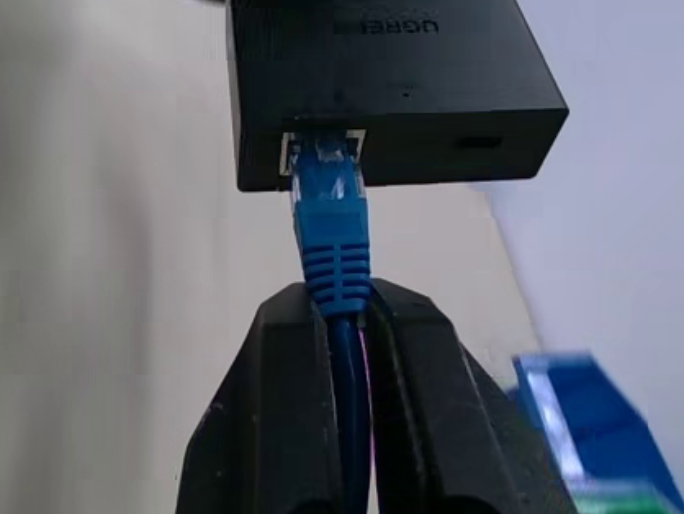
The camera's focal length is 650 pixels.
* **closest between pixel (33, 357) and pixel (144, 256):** pixel (33, 357)
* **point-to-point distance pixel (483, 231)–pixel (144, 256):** 0.480 metres
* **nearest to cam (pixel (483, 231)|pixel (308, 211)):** pixel (308, 211)
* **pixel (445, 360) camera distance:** 0.073 metres
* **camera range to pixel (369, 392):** 0.083 metres
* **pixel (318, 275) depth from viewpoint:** 0.093 metres
